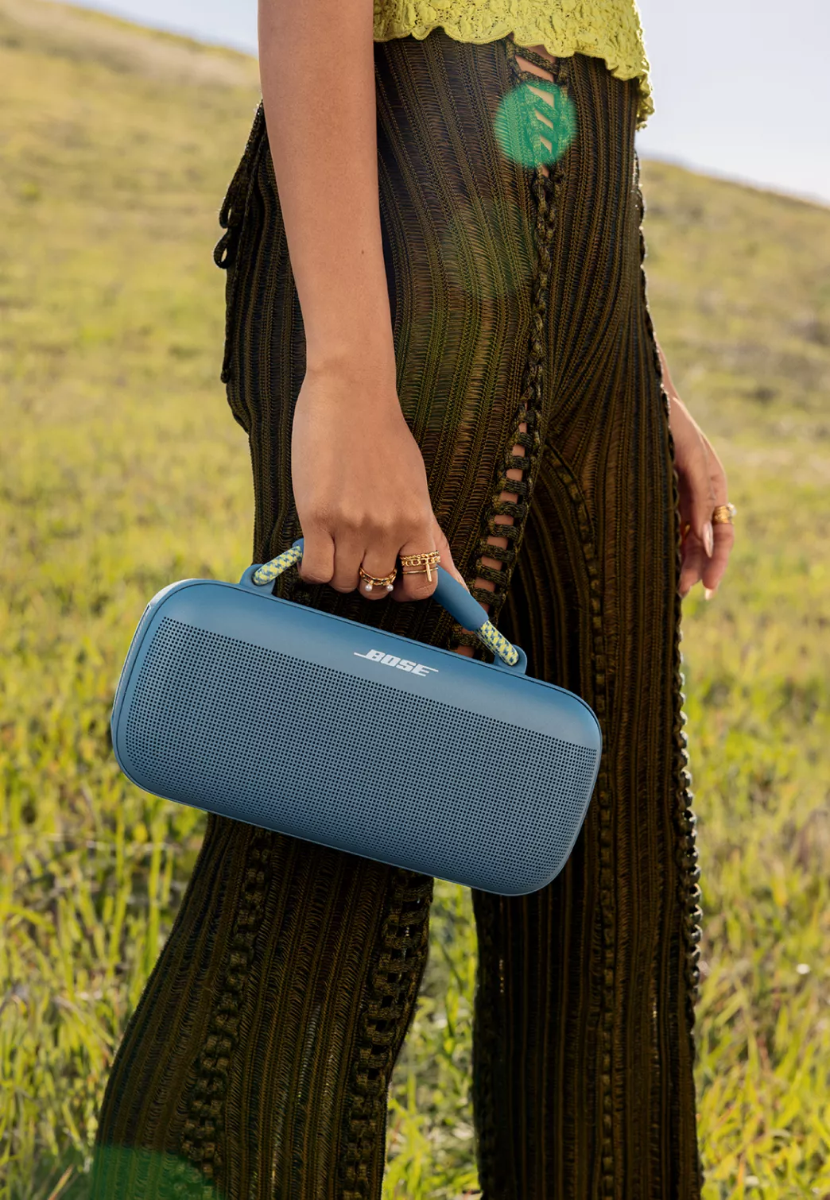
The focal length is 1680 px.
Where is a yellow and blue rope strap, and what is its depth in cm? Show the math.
Position in the image: (482, 630)
Edges: (263, 563), (517, 652)
Span in pixels = √((517 − 263)² + (652 − 563)²) = 269 px
Physical span ≈ 14.8 cm
Distance = focal length × physical span / span in pixels = 1680 × 14.8 / 269 = 92.4 cm
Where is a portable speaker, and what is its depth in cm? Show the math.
Position in the image: (355, 733)
Edges: (125, 665), (590, 798)
Span in pixels = √((590 − 125)² + (798 − 665)²) = 484 px
Physical span ≈ 25.4 cm
Distance = focal length × physical span / span in pixels = 1680 × 25.4 / 484 = 88.2 cm
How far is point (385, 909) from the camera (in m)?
0.93
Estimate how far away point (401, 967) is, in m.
0.94
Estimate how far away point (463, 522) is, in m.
0.92
